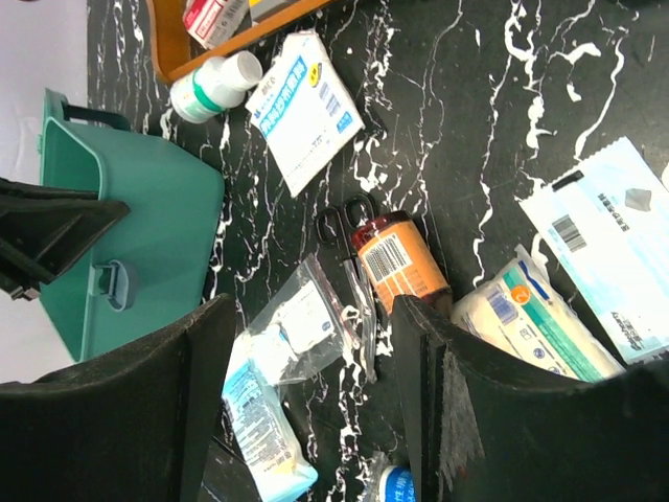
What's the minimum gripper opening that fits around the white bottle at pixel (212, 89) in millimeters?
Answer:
Close to 43 millimetres.
